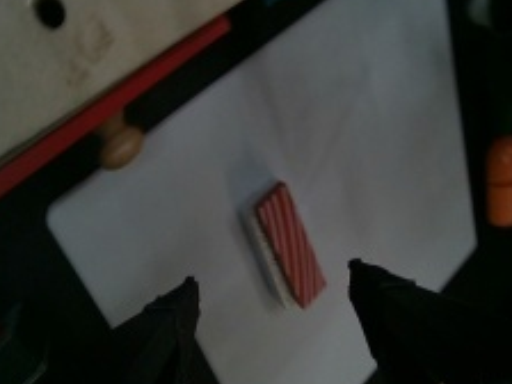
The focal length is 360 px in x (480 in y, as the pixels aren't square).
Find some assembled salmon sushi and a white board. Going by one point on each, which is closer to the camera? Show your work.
Assembled salmon sushi: pixel (289, 248), depth ≈ 27.5 cm
White board: pixel (398, 152), depth ≈ 34.8 cm
Comparison: 27.5 < 34.8
Closer: assembled salmon sushi
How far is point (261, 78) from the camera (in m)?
0.268
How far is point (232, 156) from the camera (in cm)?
26.8
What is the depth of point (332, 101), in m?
0.301
